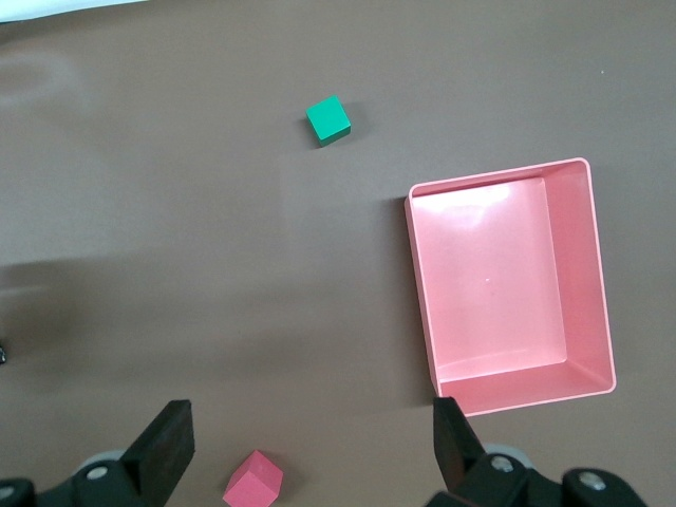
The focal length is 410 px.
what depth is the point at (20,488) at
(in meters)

The point at (20,488) sits about 0.097 m away.

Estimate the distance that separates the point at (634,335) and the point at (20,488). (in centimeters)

My estimate is 77.4 cm.

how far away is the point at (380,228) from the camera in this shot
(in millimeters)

632 mm, roughly.

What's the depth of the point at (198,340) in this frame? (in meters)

Around 0.646 m.

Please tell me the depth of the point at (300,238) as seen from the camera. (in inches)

Around 24.9 in.

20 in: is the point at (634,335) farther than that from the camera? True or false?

True.

